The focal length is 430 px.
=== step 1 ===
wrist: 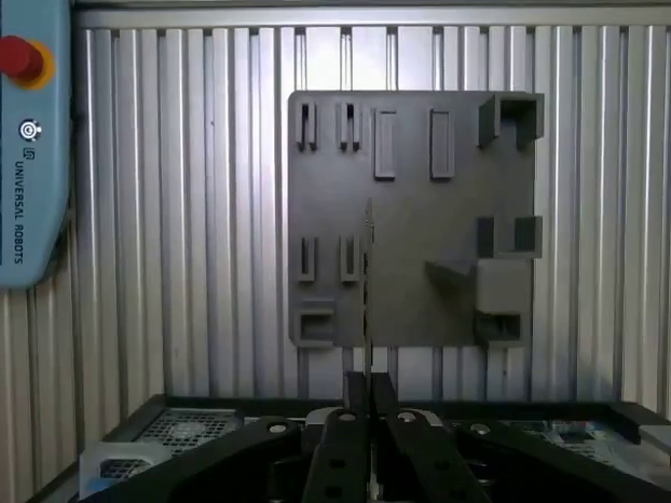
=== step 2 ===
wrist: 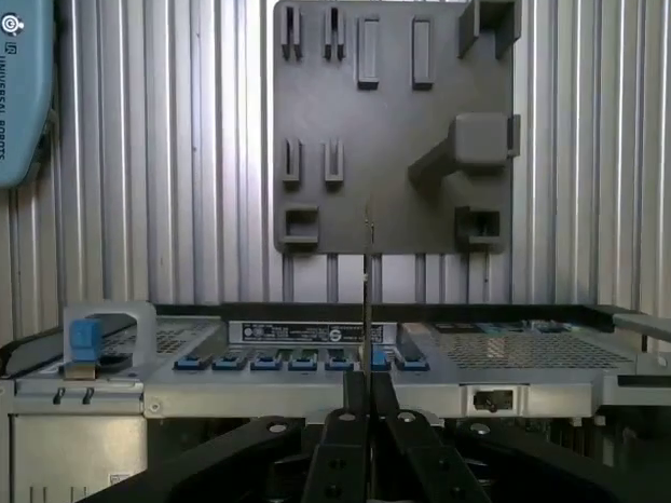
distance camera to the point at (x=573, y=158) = 0.38 m.
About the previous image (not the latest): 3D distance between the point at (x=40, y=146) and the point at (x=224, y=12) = 0.19 m.
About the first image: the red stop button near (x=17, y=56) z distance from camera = 0.31 m.
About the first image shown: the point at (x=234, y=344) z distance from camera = 0.37 m.
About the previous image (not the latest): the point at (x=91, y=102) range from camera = 0.36 m.
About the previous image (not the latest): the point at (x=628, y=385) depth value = 0.37 m.
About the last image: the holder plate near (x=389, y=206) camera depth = 0.37 m.
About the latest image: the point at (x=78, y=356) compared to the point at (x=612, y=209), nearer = The point at (x=78, y=356).
